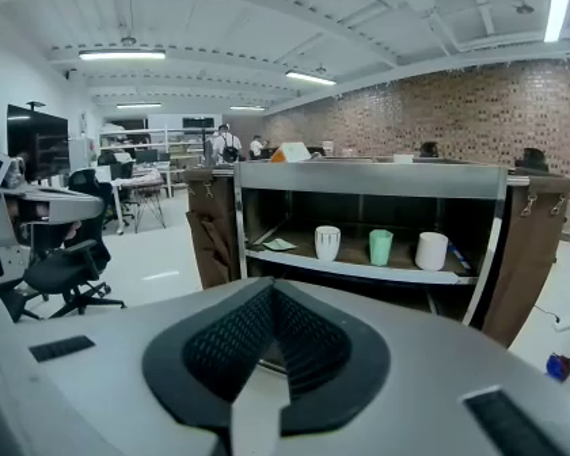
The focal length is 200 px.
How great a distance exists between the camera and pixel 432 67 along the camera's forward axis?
232.9cm

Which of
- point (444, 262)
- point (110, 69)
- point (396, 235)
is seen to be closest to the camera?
point (444, 262)

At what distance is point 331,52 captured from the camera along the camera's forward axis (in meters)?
2.612

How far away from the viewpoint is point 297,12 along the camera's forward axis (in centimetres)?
152.4

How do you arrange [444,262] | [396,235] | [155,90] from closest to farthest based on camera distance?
1. [444,262]
2. [396,235]
3. [155,90]

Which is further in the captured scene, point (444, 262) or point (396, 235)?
point (396, 235)

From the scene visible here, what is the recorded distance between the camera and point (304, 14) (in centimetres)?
156.6

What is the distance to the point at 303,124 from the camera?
179.95 inches

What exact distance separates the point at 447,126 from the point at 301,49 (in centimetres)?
275.3

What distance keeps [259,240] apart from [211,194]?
9.98 inches

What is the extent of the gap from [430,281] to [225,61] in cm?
390.4

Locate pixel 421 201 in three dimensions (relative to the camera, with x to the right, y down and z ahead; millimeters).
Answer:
(607, -94, 819)

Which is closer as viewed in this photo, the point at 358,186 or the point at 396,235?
the point at 358,186

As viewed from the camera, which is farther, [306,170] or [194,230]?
[194,230]

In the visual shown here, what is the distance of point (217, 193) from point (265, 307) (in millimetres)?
634

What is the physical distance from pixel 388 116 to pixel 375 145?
640mm

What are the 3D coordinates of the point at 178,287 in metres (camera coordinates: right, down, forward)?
(-0.880, 0.524, 1.634)

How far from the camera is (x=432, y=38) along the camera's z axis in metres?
1.845

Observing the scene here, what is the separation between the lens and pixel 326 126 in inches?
166.18

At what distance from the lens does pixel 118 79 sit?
2728 mm

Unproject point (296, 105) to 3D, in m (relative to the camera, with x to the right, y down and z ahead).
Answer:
(0.314, -3.101, 4.592)

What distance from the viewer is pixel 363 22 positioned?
1.754 meters

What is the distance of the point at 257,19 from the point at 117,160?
131.65 inches
